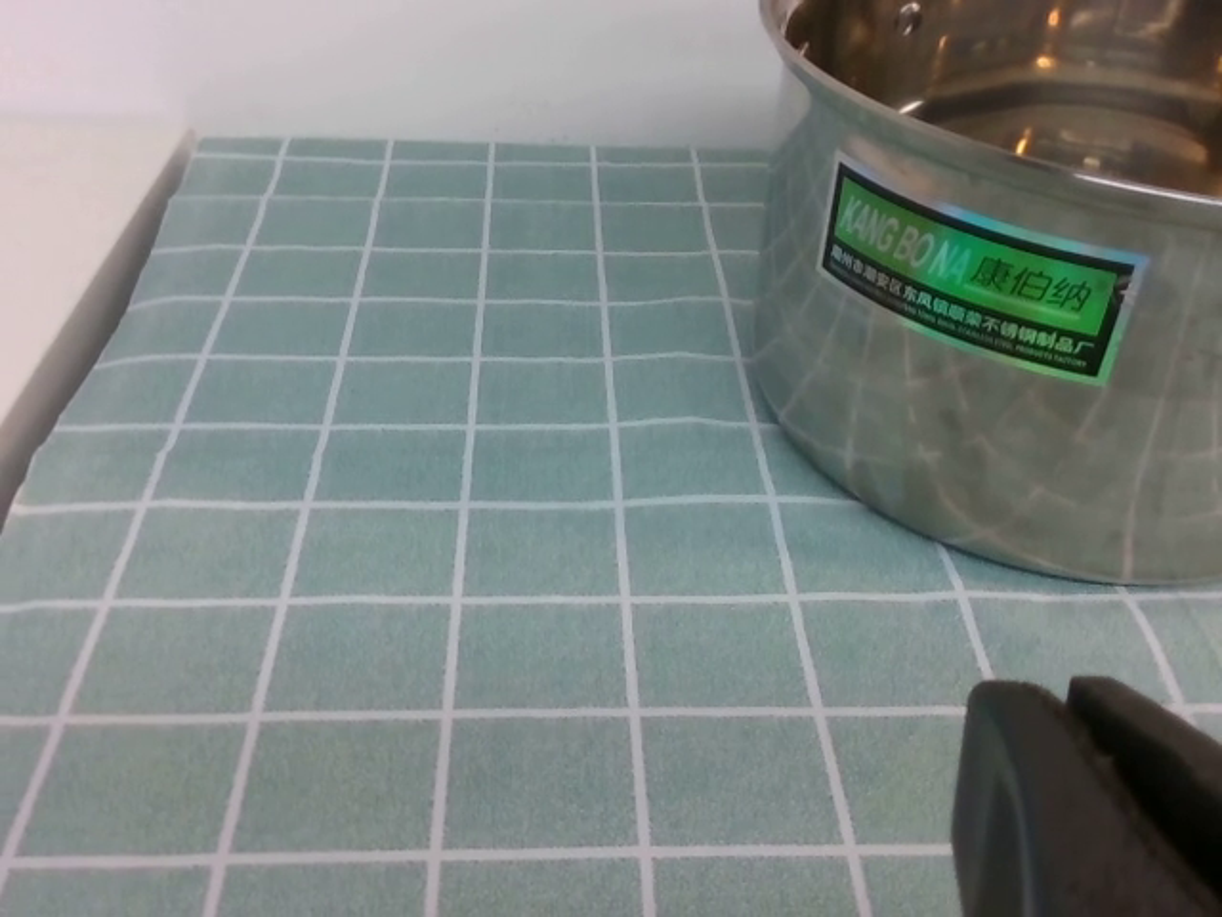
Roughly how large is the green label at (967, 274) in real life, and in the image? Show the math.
Physical span: about 8.4 cm
Opposite edges: (828, 230), (1120, 324)
Apparent span = sqrt((1120 - 828)^2 + (324 - 230)^2) = 307 px
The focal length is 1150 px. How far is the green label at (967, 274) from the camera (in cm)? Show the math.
Depth = focal length * physical span / apparent span = 1150 * 8.4 / 307 = 31.5 cm
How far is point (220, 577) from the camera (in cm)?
34.2
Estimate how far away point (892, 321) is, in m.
0.329
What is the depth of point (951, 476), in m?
0.342
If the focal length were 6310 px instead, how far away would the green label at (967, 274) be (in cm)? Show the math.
Depth = focal length * physical span / apparent span = 6310 * 8.4 / 307 = 172.7 cm
